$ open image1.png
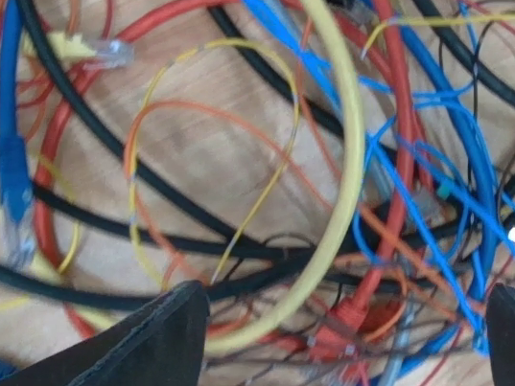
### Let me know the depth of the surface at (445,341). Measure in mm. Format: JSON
{"answer_mm": 253}

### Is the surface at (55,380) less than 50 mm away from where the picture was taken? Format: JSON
{"answer": false}

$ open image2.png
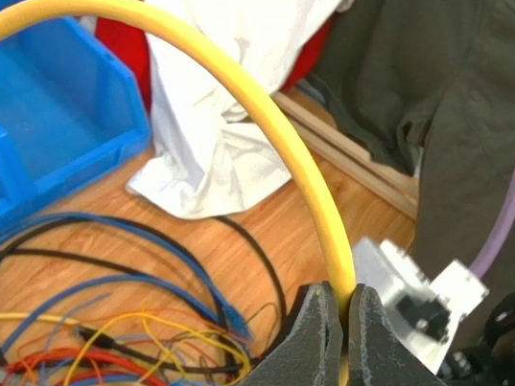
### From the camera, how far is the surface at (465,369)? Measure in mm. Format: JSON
{"answer_mm": 341}

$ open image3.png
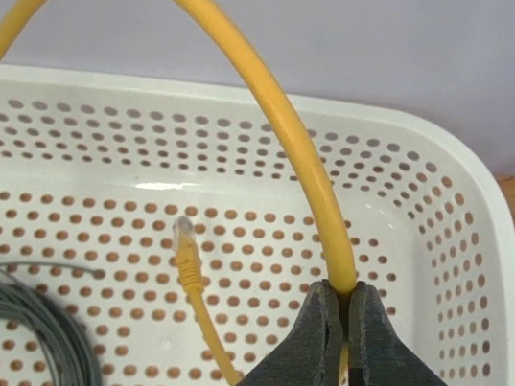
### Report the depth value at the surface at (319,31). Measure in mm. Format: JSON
{"answer_mm": 279}

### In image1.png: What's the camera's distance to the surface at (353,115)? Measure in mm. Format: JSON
{"answer_mm": 181}

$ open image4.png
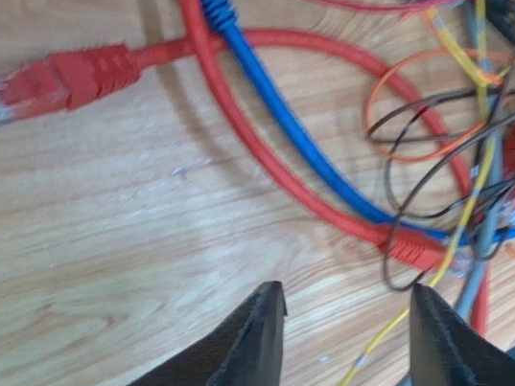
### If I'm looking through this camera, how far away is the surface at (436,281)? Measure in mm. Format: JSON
{"answer_mm": 245}

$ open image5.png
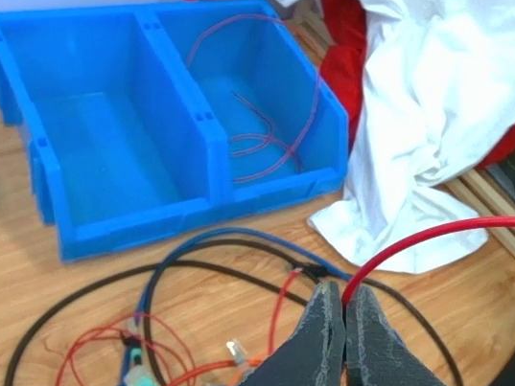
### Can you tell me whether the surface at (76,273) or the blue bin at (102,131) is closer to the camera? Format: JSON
{"answer": "surface at (76,273)"}

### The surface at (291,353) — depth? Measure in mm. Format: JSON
{"answer_mm": 99}

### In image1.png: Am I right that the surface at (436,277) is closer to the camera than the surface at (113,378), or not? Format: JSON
{"answer": false}

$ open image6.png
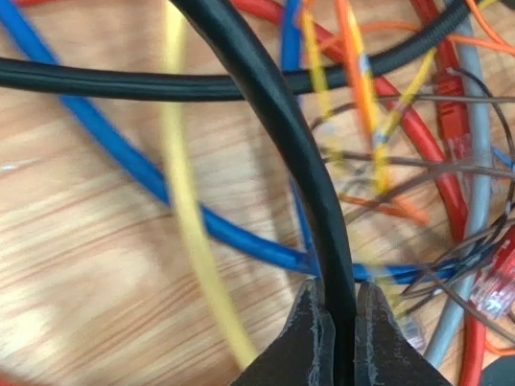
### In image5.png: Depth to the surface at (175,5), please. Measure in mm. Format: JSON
{"answer_mm": 713}

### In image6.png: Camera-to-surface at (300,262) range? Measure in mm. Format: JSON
{"answer_mm": 176}

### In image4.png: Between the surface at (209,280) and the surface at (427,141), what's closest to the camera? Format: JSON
{"answer": "surface at (209,280)"}

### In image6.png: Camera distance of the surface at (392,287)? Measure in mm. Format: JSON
{"answer_mm": 187}

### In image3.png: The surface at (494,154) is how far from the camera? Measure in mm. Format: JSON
{"answer_mm": 382}

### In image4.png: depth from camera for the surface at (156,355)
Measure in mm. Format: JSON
{"answer_mm": 195}

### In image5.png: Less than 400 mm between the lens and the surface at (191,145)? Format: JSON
{"answer": false}

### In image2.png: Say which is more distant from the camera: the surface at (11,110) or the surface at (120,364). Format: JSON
{"answer": "surface at (11,110)"}

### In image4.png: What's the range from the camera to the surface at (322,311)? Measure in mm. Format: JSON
{"answer_mm": 223}

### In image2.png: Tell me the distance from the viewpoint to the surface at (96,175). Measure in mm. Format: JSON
{"answer_mm": 695}

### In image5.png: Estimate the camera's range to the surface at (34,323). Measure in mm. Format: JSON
{"answer_mm": 564}

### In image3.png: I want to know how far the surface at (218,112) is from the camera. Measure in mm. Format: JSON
{"answer_mm": 332}

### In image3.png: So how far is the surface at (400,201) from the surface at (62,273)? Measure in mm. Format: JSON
{"answer_mm": 201}

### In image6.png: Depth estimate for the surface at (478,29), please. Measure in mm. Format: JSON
{"answer_mm": 201}

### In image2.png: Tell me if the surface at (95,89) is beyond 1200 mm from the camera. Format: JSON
{"answer": false}

